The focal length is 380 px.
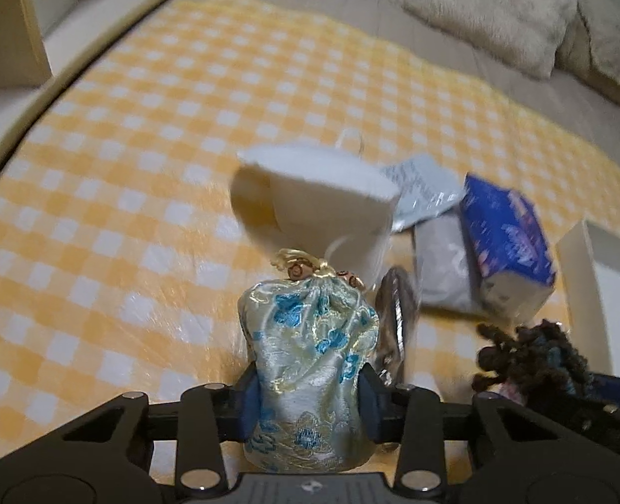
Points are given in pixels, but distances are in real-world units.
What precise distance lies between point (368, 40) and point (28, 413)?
581mm

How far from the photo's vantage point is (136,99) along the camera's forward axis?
0.306 m

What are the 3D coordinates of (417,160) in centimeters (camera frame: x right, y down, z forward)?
(10.0, -8.7, 33.3)

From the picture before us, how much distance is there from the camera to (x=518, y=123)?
480 millimetres

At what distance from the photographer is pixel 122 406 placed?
7.9 cm

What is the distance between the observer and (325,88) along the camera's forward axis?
1.282 ft

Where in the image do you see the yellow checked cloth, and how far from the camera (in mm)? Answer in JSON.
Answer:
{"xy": [112, 219], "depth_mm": 240}

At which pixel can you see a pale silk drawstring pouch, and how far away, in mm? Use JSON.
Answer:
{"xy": [307, 344], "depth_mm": 125}

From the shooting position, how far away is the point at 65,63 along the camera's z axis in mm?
293

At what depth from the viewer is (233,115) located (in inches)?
12.92

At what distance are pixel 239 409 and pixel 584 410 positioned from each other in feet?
0.527

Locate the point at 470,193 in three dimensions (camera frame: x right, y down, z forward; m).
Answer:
(0.138, -0.052, 0.300)

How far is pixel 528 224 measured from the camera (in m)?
0.277

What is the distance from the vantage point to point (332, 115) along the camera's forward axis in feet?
1.209

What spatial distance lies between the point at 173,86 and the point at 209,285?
0.221 meters

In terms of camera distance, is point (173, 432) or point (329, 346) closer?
point (173, 432)

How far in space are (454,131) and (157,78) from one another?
0.345 m

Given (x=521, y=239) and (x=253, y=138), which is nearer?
(x=521, y=239)

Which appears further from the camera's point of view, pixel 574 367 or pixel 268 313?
pixel 574 367
